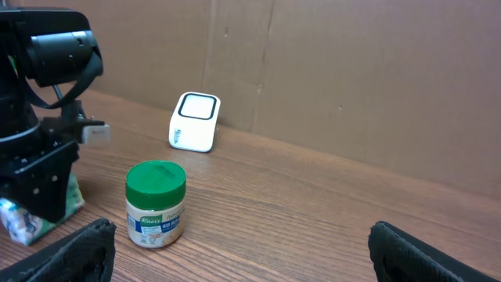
If we only count the gripper's forward direction, how far is the small jar from the fingertips? 14.9 cm
From the wrist camera, does the small jar show up left or right of the gripper? left
